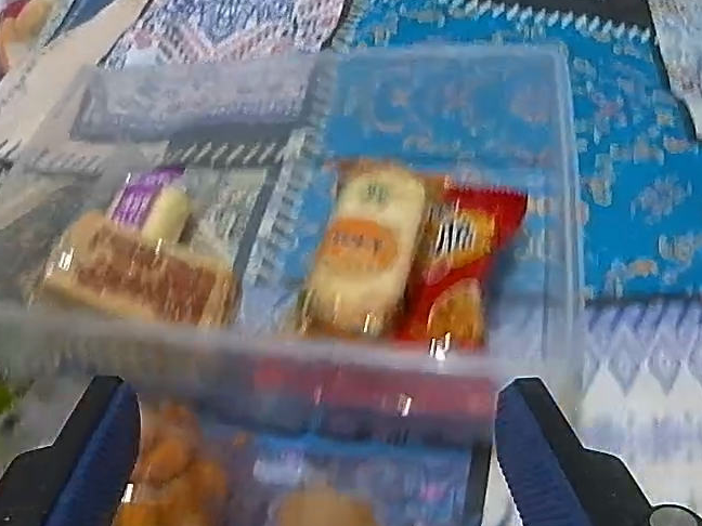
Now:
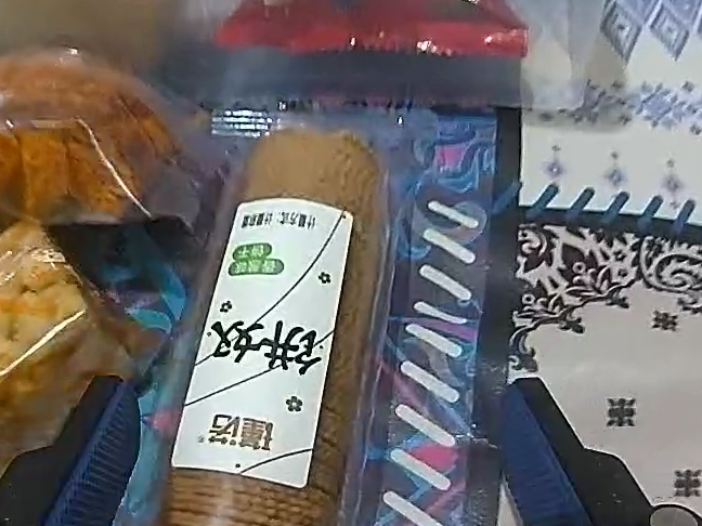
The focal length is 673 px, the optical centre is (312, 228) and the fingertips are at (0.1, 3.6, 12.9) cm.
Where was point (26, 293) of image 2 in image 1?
out of view
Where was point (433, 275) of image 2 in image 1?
out of view
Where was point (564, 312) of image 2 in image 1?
out of view
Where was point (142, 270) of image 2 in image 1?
out of view
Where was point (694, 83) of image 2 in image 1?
[637, 416]
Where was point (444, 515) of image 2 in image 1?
out of view
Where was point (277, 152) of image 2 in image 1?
[303, 510]
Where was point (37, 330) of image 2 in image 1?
out of view
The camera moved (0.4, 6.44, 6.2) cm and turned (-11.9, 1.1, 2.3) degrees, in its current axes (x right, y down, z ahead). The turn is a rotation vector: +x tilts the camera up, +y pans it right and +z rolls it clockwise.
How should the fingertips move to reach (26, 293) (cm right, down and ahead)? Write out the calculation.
In image 1: out of view, so can't triangulate
Depth by eye ≈ 14.3 cm
Right of the camera ≈ -6.5 cm
Down from the camera ≈ 1.5 cm
Offset = (right, down, depth) - fingertips = (-6.5, 1.5, 14.3) - (0.1, 3.6, 12.9) = (-6.6, -2.1, 1.4) cm
Between the fingers? no
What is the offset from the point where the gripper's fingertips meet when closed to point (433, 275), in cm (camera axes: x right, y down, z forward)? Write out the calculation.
In image 1: out of view, so can't triangulate
Depth by eye ≈ 15.9 cm
Right of the camera = (x - centre x) * depth / focal length = (433 - 312) * 15.9 / 673 = 2.9 cm
Down from the camera = (y - centre y) * depth / focal length = (275 - 228) * 15.9 / 673 = 1.1 cm
Offset = (right, down, depth) - fingertips = (2.9, 1.1, 15.9) - (0.1, 3.6, 12.9) = (2.8, -2.5, 3.0) cm
Between the fingers? no
